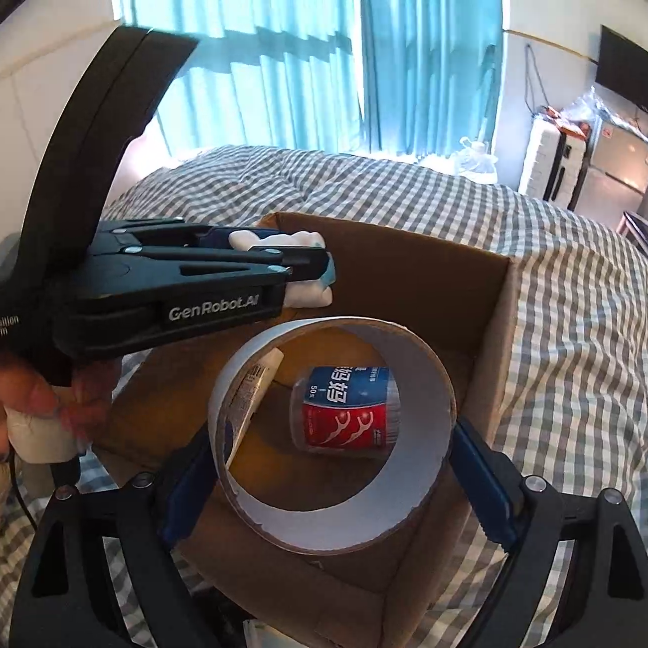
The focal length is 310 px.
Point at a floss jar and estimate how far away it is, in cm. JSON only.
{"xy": [345, 408], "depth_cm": 17.8}
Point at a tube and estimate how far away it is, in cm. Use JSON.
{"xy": [253, 393], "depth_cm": 23.8}
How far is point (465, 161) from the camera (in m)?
1.251
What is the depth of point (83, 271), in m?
0.067
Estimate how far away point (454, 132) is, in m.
1.689
